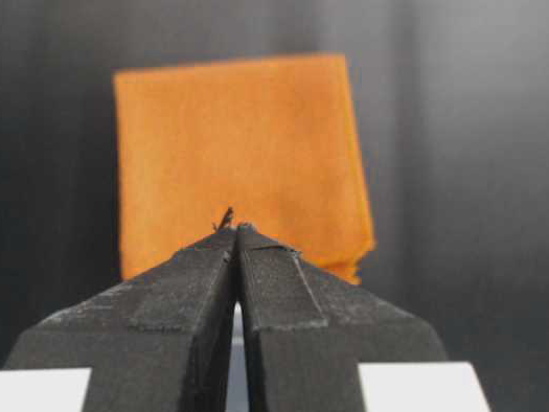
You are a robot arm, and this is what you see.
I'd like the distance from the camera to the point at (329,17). 0.46 metres.
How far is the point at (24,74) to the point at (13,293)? 0.15 metres.
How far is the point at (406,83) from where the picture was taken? 0.44 metres.
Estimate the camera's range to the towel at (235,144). 0.42 metres.
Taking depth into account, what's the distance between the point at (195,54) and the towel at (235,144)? 0.08 metres.
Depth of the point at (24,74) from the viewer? 0.45 metres.
